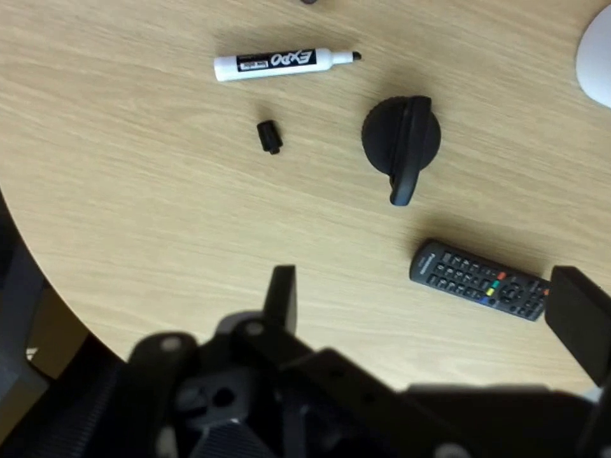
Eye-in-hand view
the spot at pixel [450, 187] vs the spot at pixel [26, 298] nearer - The spot at pixel [450, 187]
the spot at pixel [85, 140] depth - 16.6 in
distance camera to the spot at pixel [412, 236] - 18.4 in
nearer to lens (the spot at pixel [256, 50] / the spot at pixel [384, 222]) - The spot at pixel [256, 50]
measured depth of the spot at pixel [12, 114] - 16.2 in
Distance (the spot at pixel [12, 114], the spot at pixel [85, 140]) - 2.3 in
